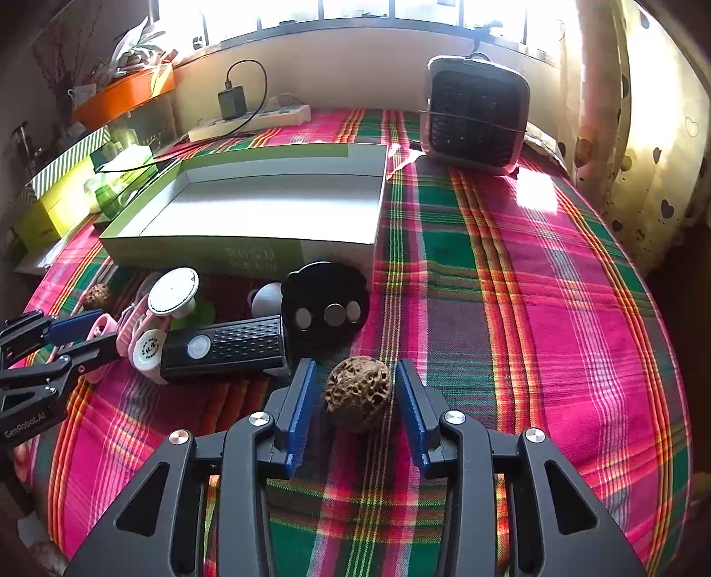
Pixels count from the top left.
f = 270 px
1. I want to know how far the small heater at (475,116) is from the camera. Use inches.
Around 8.4 inches
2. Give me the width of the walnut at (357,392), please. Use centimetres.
Around 2.7 centimetres
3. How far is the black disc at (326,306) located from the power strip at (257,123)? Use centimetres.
Around 44.9 centimetres
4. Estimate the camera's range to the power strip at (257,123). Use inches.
Around 15.8 inches
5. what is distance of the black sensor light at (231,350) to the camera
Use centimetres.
Around 11.3 centimetres
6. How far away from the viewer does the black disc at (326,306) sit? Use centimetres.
Around 13.2 centimetres
